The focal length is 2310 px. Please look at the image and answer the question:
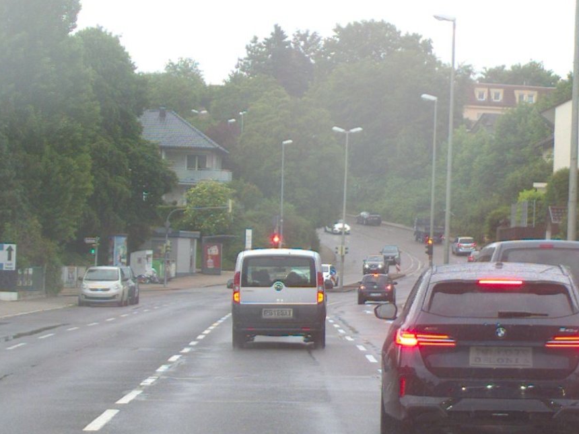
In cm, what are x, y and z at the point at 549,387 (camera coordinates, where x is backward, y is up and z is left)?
(-1740, -128, -196)

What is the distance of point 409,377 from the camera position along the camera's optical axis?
17.5m

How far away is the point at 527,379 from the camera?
17.5 meters

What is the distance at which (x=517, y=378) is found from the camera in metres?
17.5

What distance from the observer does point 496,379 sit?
17.5m

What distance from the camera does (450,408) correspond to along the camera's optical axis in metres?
17.5

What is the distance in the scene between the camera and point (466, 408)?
17.4 metres

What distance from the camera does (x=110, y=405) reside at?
80.5 ft

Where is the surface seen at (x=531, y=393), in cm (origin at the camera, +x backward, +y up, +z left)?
(-1742, -133, -183)

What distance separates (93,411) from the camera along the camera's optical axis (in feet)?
76.0

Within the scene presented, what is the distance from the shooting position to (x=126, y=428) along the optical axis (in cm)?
2121
